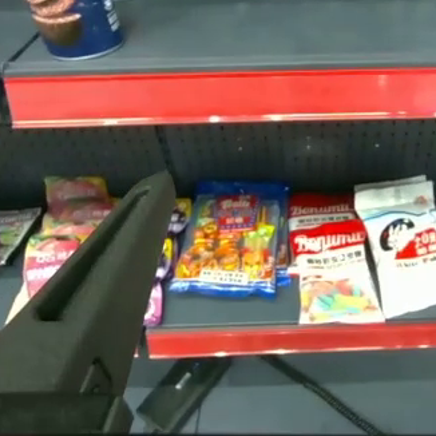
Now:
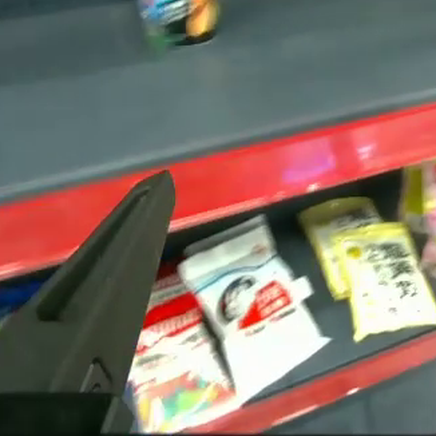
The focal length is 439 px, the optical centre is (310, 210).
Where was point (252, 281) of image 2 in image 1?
[412, 224]
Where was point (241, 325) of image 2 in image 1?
[397, 256]
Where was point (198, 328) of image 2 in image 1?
[361, 247]
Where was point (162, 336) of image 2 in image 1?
[328, 247]
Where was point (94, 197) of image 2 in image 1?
[391, 79]
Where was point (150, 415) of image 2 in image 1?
[310, 304]
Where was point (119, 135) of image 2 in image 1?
[407, 43]
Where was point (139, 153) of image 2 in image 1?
[426, 56]
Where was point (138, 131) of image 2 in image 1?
[421, 43]
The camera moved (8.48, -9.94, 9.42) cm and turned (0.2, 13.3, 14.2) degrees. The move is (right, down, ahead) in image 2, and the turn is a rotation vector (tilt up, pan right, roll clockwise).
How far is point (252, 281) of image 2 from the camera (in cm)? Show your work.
Same point in image 1: (412, 224)
Lens distortion: small
Corrected for the turn = (412, 224) rotated by (-0.2, -13.3, -14.2) degrees = (310, 213)
Disparity in y = 213 − 281 = -68 px
Pixels from centre = 213 − 210 = 3 px
Depth = (focal length × move down − pixels from centre × move ahead) ÷ disparity = (439 × (-9.94) − 3 × 9.42) ÷ (-68) = (-4363.66 − 28.26) ÷ (-68) = -4391.92 ÷ (-68) = 64.6 cm
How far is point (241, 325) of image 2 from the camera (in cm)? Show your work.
Same point in image 1: (397, 256)
Lens distortion: small
Corrected for the turn = (397, 256) rotated by (-0.2, -13.3, -14.2) degrees = (304, 247)
Disparity in y = 247 − 325 = -78 px
Pixels from centre = 247 − 210 = 37 px
Depth = (focal length × move down − pixels from centre × move ahead) ÷ disparity = (439 × (-9.94) − 37 × 9.42) ÷ (-78) = (-4363.66 − 348.54) ÷ (-78) = -4712.2 ÷ (-78) = 60.4 cm
